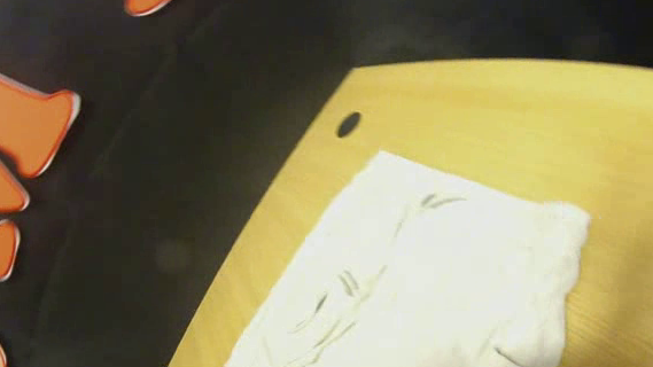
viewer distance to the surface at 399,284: 317 mm
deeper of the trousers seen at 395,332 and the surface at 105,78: the surface at 105,78
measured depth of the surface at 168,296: 631 mm
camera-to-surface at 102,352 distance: 564 mm
